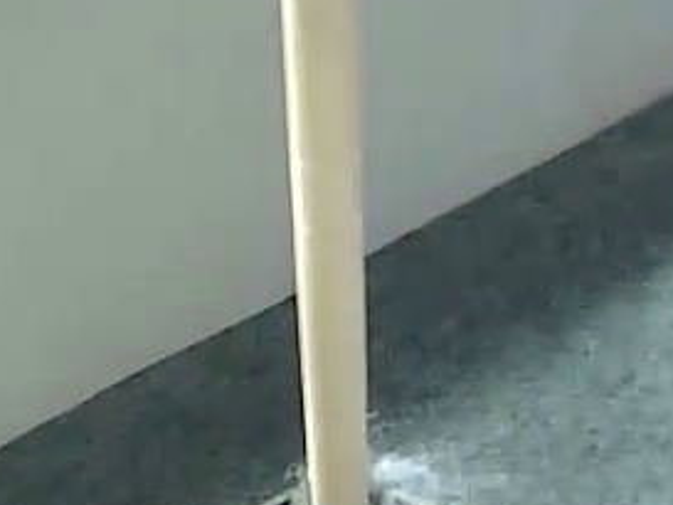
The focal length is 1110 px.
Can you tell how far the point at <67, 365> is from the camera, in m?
About 0.508 m.
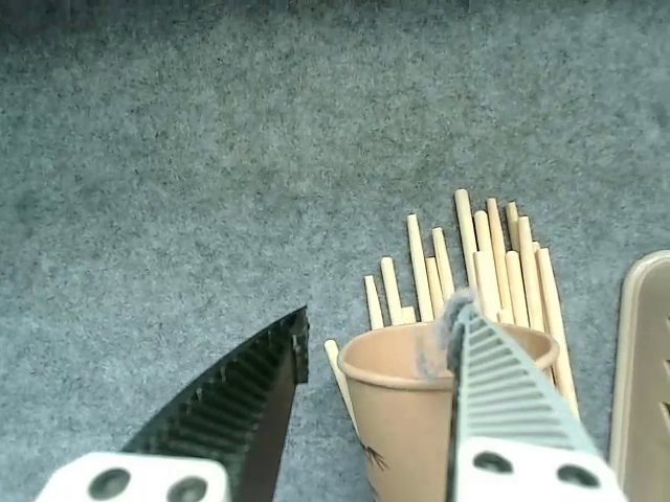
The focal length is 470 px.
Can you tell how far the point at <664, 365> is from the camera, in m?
About 0.198 m.
